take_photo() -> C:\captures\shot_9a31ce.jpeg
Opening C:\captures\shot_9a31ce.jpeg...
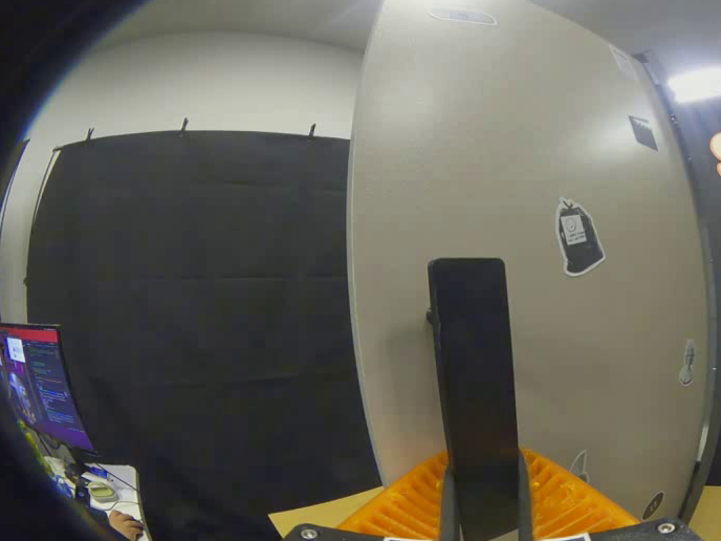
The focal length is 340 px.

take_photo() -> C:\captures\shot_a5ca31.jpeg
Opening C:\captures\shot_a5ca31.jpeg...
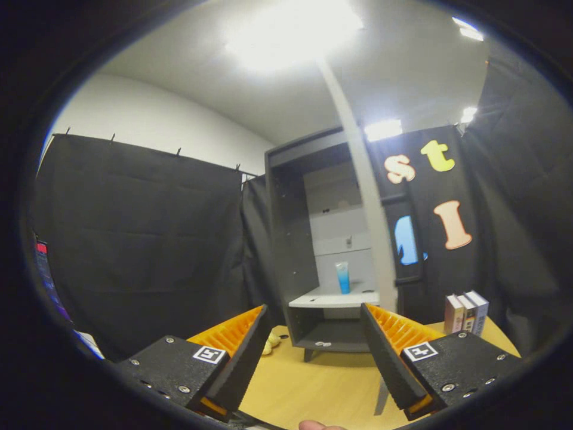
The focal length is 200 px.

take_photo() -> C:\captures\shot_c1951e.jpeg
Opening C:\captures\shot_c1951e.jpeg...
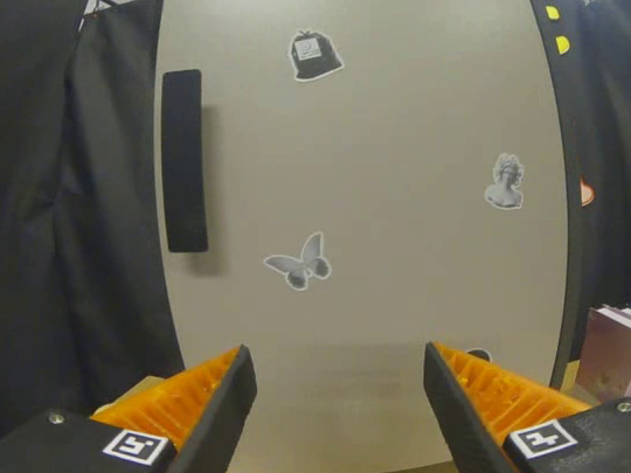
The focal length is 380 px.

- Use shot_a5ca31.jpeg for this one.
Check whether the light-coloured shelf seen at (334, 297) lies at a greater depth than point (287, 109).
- no
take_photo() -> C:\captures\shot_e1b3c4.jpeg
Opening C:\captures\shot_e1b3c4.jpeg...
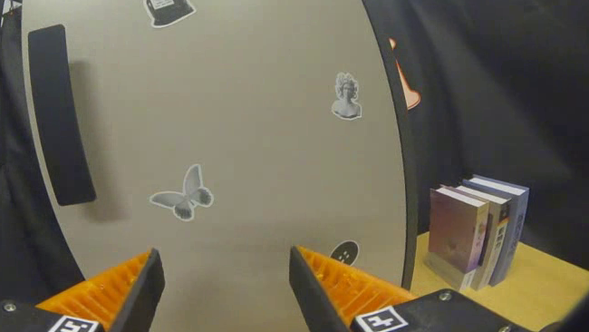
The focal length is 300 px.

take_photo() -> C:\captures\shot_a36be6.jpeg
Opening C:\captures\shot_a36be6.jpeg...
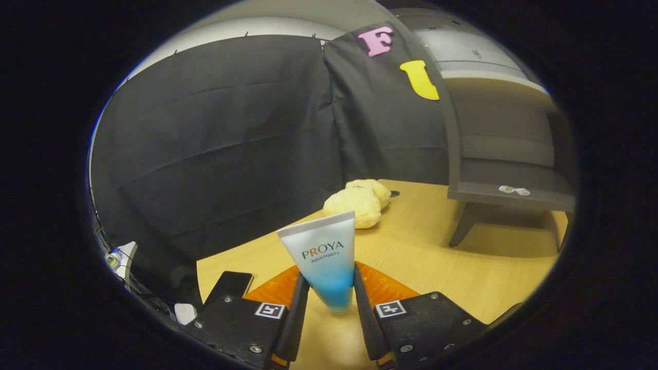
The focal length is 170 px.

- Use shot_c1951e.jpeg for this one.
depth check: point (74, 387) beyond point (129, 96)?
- no
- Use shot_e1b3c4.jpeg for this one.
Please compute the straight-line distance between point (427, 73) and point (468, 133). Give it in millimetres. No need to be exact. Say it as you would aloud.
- three hundred one millimetres
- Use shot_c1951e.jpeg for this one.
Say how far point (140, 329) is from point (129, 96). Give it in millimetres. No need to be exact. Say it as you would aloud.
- seven hundred seventy-seven millimetres
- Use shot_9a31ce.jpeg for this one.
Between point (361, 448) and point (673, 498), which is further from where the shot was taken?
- point (361, 448)
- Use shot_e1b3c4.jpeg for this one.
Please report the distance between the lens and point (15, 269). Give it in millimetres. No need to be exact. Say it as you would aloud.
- five hundred eighty-two millimetres
